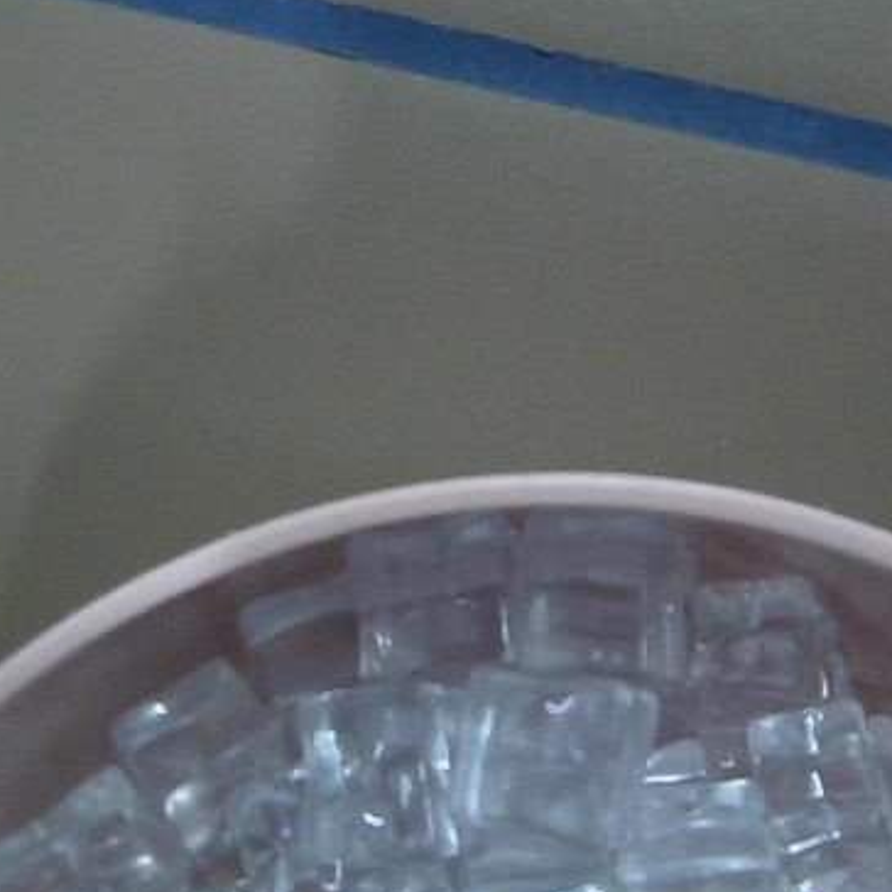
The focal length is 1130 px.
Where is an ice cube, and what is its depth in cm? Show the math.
Location: (555, 746)
Opposite edges: (460, 750), (643, 769)
Apparent size = sqrt((643 - 460)^2 + (769 - 750)^2) = 184 px
True size: about 2.7 cm
Distance = focal length * true size / apparent size = 1130 * 2.7 / 184 = 16.6 cm
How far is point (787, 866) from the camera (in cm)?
17.0
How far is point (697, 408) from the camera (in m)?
0.224
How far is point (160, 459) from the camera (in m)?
0.224
